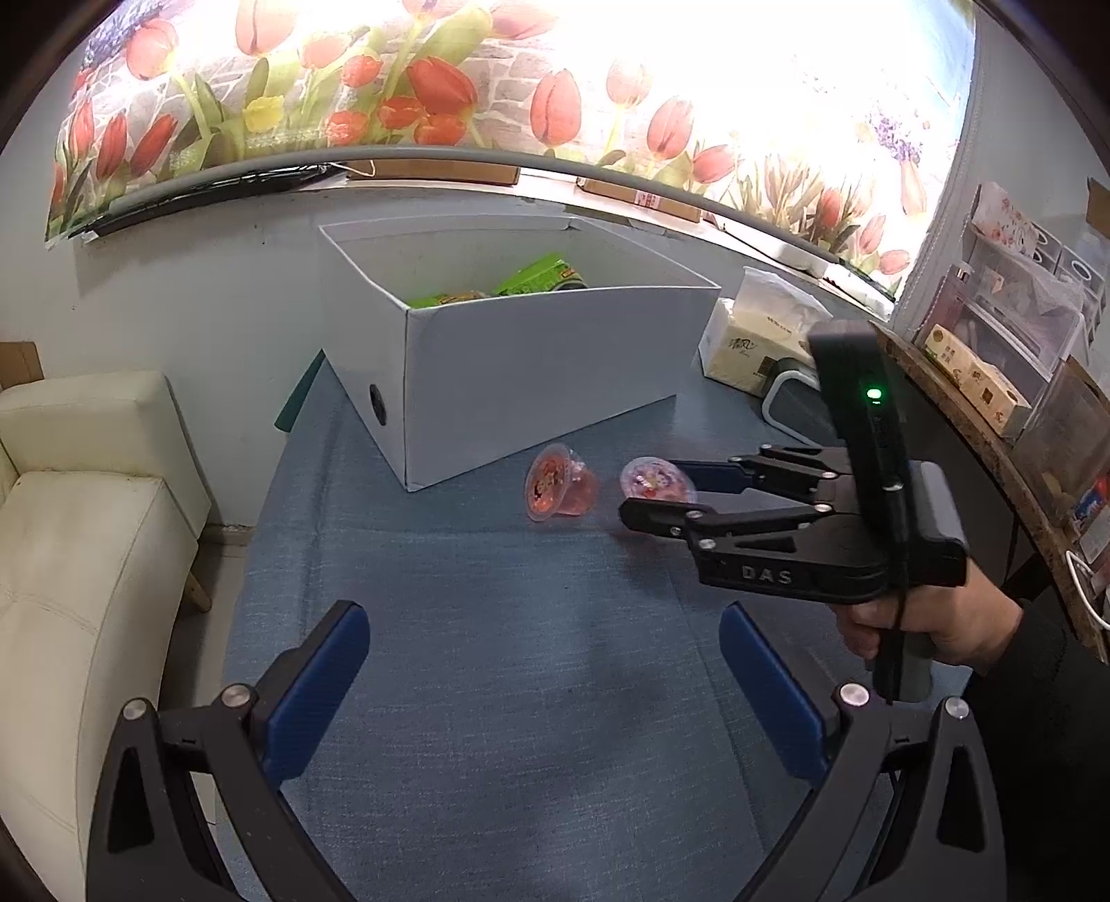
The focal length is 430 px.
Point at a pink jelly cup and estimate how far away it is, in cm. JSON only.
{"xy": [560, 483], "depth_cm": 24.6}
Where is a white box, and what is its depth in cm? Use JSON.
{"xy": [472, 383], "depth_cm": 22.8}
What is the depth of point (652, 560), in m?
0.259
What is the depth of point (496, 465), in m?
0.289
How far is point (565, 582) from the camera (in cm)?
23.6
